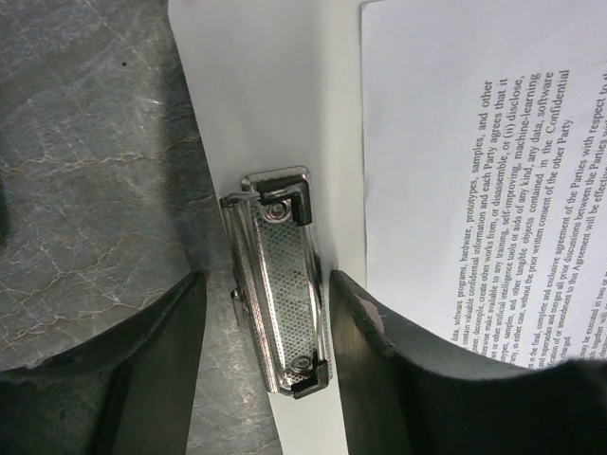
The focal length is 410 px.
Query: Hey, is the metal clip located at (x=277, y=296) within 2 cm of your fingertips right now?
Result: yes
